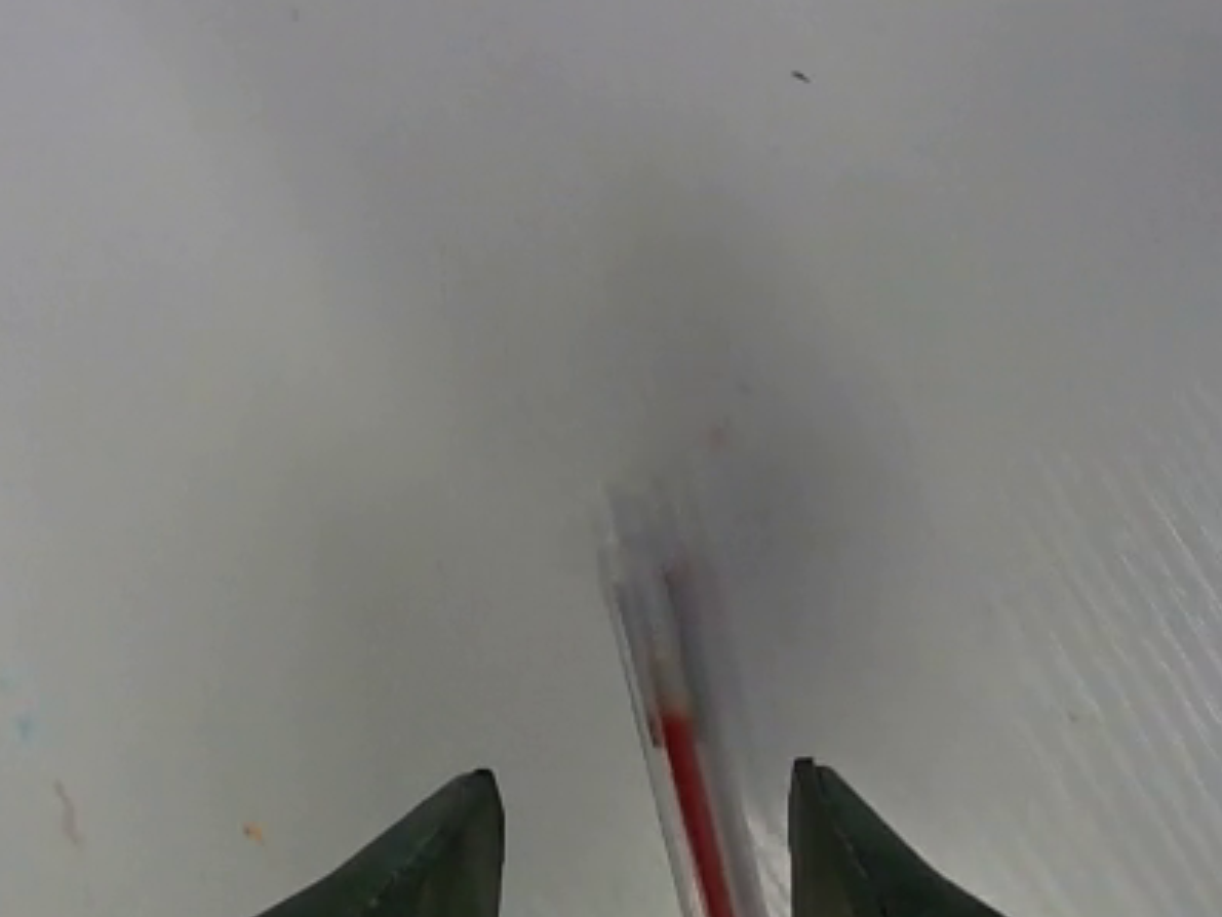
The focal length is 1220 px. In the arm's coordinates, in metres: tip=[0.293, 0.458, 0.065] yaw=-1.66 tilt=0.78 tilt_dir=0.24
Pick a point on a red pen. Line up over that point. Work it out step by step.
Red pen: pixel (657, 586)
Where the gripper would land: (715, 735)
Error right in the image ≈ -0.008 m
Error up in the image ≈ 0.022 m
Image right, in the arm's axes = (cos(yaw), sin(yaw)) = (cos(-1.66), sin(-1.66)) = (-0.089, -0.996)
Image up, in the arm's axes = (-sin(yaw), cos(yaw)) = (0.996, -0.089)
Move = error right × image right + error up × image up = -0.008 × (-0.089, -0.996) + 0.022 × (0.996, -0.089) = (0.023, 0.006) m
New position = tip + move = (0.293, 0.458) + (0.023, 0.006) = (0.316, 0.464) m
Length of the move = √(0.023² + 0.006²) = 0.024 m
Lined up already (within 0.02 m)? 0.024 ≥ 0.02, so no
